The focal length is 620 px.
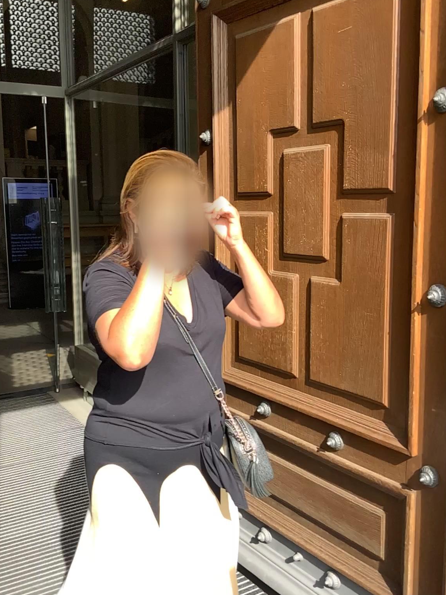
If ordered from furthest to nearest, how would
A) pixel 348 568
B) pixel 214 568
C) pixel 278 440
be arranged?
pixel 278 440
pixel 348 568
pixel 214 568

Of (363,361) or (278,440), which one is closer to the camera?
(363,361)

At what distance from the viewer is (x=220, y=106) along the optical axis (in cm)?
244

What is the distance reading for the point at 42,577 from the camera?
8.25ft

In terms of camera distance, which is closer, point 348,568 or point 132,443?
point 132,443

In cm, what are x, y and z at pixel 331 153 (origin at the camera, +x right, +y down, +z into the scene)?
(35, -46, 200)

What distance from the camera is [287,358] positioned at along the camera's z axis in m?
2.29

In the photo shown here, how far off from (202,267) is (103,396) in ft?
1.36

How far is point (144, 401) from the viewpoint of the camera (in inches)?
58.5

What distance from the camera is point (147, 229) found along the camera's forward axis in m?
1.35

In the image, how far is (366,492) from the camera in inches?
79.8

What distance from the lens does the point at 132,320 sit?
1.32 meters

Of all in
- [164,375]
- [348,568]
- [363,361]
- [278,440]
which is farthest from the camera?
[278,440]

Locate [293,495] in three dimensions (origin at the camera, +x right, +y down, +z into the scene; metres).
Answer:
(0.26, 0.73, 2.31)

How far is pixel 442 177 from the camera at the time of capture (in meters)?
1.64

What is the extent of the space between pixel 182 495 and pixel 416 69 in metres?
1.28

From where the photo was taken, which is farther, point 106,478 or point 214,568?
point 214,568

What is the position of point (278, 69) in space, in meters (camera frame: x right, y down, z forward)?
(0.19, -0.79, 2.14)

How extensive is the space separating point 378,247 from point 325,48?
2.16 ft

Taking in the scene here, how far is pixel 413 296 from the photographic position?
1.77m

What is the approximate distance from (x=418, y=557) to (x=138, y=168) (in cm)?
137

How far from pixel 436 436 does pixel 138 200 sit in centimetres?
107

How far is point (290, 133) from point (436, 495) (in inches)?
49.0
